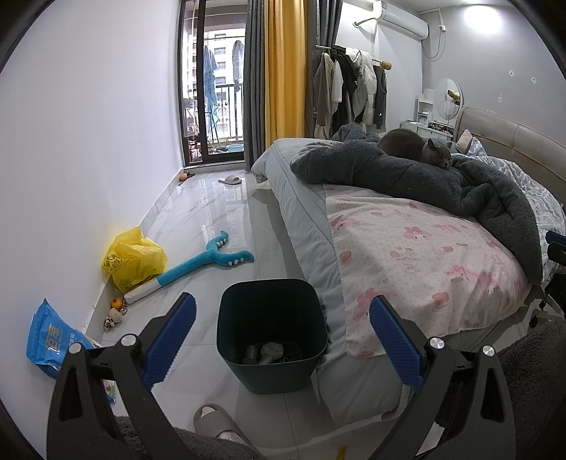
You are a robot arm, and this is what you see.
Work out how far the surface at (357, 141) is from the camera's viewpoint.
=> About 57.6 cm
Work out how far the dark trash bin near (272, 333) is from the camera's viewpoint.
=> About 63.2 cm
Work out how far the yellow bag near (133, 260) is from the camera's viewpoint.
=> About 76.4 cm
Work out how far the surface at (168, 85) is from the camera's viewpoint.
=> About 151.1 cm
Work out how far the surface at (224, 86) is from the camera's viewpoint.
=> About 268.6 cm
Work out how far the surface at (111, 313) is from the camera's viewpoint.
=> About 65.0 cm
